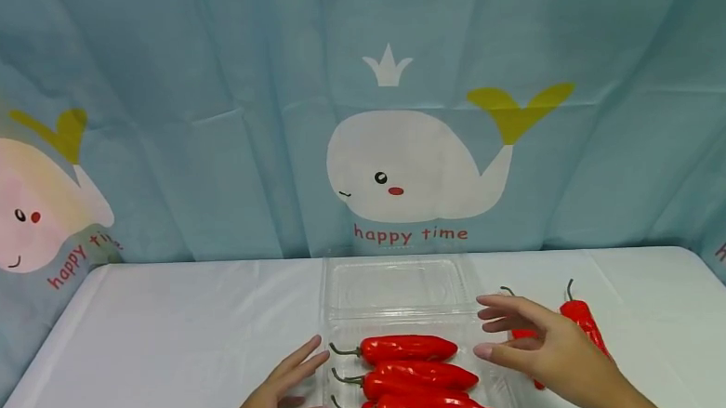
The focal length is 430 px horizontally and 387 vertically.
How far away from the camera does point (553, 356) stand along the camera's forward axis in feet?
1.274

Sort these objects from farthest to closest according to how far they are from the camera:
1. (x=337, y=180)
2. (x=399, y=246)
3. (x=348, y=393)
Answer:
(x=399, y=246), (x=337, y=180), (x=348, y=393)

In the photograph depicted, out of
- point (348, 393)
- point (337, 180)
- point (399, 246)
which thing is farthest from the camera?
point (399, 246)

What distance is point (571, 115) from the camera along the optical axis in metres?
0.561

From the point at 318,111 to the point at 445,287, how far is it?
1.134ft

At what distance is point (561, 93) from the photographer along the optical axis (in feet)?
1.769

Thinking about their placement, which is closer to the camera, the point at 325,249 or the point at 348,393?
the point at 348,393

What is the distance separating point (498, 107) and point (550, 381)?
1.117 feet

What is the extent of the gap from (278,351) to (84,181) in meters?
0.396

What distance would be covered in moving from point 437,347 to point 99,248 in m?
0.605

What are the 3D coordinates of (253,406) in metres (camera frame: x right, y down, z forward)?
(-0.113, 0.233, 0.420)

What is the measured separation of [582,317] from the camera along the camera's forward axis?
582 millimetres

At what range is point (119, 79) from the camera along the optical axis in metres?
0.511

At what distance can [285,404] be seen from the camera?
0.513 meters

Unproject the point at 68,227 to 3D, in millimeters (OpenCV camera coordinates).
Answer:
(-482, 42, 674)

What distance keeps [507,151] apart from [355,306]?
320mm

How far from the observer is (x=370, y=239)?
716mm

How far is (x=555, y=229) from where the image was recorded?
2.380 feet

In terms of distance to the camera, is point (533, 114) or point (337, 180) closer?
point (533, 114)

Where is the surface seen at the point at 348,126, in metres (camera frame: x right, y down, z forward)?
(-0.020, -0.112, 0.583)

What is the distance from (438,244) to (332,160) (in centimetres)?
24.0

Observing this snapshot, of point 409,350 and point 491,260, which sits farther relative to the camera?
point 491,260

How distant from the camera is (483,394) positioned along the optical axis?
20.04 inches
